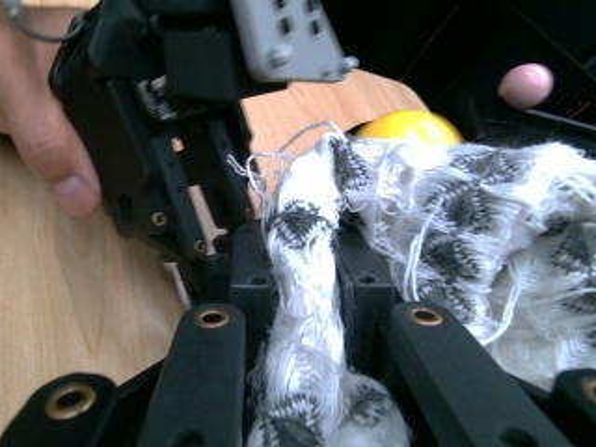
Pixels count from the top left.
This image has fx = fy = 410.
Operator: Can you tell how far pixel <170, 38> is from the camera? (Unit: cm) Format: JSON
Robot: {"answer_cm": 12.9}
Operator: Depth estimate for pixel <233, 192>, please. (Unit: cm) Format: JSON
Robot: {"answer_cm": 18.0}
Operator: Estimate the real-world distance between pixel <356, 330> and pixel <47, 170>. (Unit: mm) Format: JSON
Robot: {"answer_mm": 123}
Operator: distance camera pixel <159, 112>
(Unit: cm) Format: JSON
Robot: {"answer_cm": 14.1}
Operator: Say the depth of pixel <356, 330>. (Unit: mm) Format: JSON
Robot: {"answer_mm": 81}
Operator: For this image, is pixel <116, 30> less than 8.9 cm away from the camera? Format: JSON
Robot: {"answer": false}
